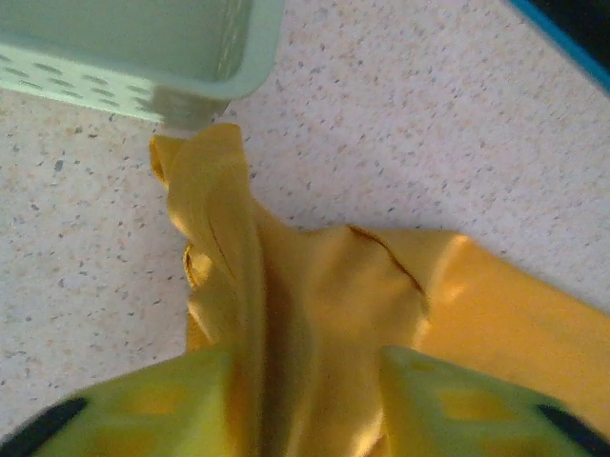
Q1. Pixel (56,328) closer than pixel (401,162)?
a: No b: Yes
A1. b: Yes

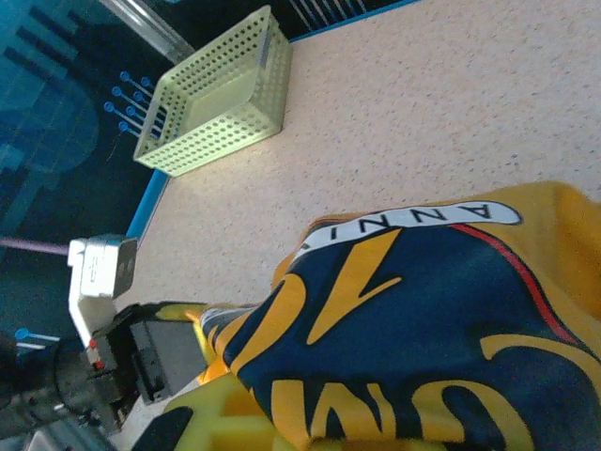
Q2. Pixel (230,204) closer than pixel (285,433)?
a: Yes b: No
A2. b: No

